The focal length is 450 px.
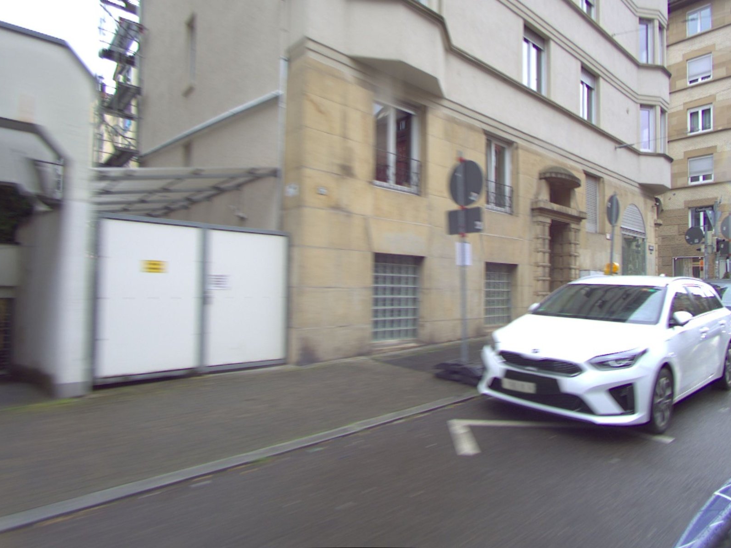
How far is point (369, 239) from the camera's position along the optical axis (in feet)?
26.0

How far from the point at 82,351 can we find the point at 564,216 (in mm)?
11389

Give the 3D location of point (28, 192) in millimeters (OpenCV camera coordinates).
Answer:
(-3547, -822, 4760)

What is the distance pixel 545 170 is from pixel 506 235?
7.74ft

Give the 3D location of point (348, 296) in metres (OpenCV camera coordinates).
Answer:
(-0.28, 0.36, 7.62)

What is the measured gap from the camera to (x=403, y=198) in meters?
8.51

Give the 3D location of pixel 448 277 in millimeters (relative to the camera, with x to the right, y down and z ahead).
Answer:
(1713, 80, 9361)

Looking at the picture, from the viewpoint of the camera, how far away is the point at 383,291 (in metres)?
8.33

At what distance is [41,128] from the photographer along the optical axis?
197 inches

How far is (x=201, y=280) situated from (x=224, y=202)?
372cm

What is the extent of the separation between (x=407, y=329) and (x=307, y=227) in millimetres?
3137

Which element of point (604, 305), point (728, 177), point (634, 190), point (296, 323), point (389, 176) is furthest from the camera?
point (728, 177)

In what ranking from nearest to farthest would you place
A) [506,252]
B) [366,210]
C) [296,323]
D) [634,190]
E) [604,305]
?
1. [604,305]
2. [296,323]
3. [366,210]
4. [506,252]
5. [634,190]

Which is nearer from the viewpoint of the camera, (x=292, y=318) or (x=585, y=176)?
(x=292, y=318)

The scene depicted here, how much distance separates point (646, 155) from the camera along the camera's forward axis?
16.5 m

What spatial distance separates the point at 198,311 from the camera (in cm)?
623

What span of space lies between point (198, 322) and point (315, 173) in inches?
111

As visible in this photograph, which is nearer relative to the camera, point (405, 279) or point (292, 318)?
point (292, 318)

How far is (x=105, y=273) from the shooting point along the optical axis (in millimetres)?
5496

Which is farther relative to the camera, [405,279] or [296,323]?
[405,279]

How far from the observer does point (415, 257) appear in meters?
9.12

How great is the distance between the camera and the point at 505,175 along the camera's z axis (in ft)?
37.6

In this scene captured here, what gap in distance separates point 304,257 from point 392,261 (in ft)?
6.74
